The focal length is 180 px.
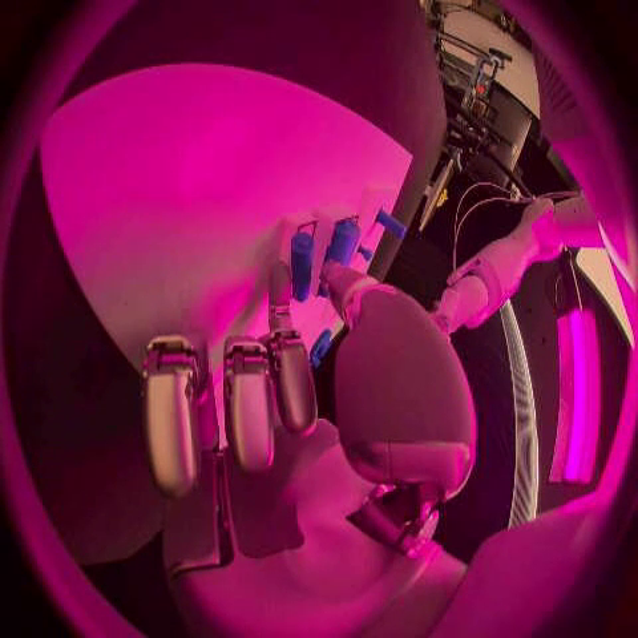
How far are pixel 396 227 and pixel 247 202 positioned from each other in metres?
0.20

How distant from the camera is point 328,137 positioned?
0.323 feet

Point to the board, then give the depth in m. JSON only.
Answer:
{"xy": [173, 198], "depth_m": 0.053}

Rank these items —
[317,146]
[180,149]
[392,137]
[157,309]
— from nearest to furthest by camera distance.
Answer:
[180,149], [157,309], [317,146], [392,137]

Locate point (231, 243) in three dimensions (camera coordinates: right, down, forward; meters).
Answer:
(-0.047, -0.033, 0.091)

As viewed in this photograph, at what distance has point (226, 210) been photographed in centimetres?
7.7

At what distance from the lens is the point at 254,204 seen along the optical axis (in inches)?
3.48

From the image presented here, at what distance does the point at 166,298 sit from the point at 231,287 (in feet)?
0.14

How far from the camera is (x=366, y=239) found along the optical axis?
0.25 meters

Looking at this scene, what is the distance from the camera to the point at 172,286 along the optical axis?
0.07 meters

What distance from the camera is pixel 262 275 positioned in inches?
4.95

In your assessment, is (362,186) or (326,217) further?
(362,186)

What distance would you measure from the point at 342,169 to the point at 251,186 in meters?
0.09

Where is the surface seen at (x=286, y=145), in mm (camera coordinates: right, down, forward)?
(-16, -77, 81)

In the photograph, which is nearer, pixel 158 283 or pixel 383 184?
pixel 158 283

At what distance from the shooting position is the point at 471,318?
0.952ft

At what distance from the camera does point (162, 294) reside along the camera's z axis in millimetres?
69

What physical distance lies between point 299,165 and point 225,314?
93 millimetres
